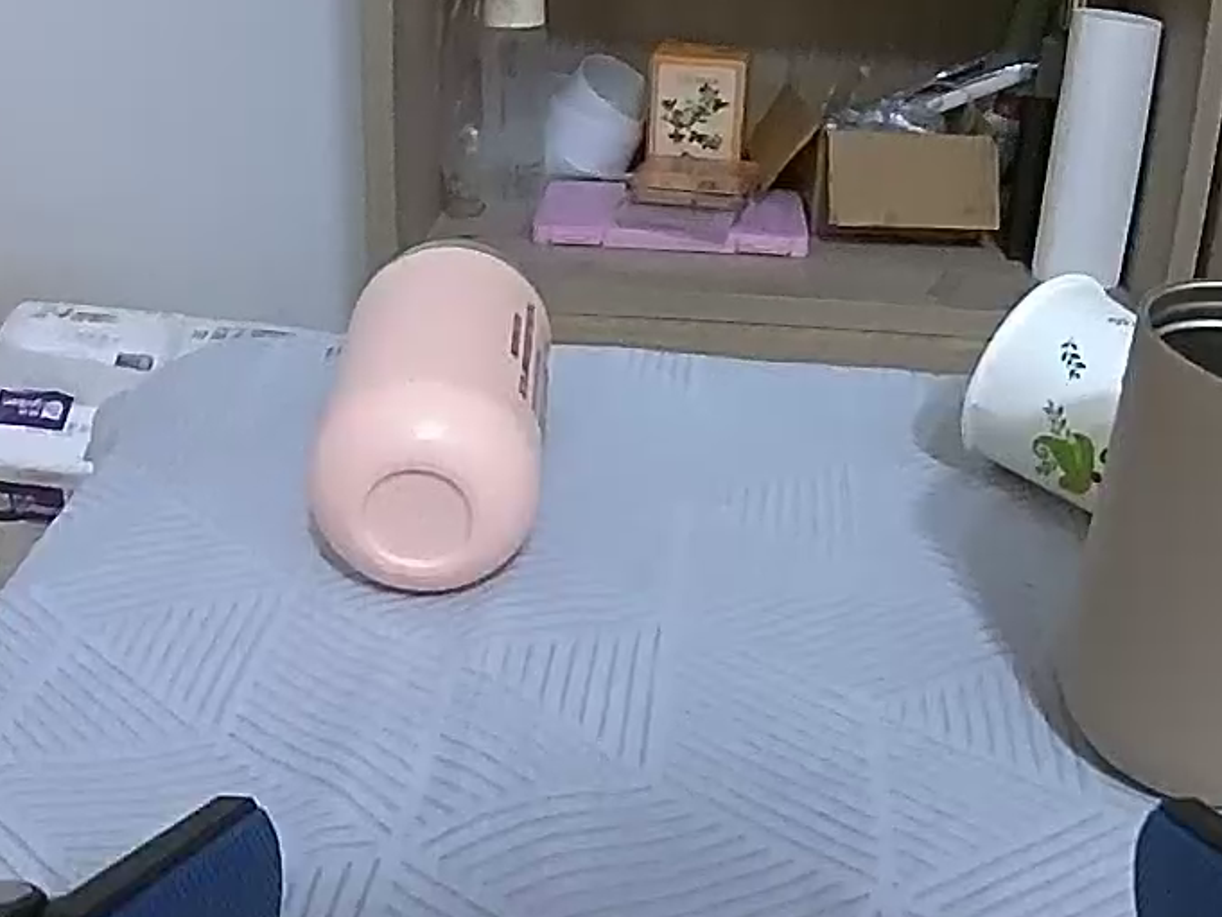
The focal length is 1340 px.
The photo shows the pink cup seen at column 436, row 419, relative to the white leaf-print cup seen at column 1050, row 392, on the left.
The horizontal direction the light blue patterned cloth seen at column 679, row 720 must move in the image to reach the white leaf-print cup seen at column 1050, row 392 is right.
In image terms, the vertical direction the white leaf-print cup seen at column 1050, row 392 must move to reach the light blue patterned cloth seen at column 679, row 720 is down.
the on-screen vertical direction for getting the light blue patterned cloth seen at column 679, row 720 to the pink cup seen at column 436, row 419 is up
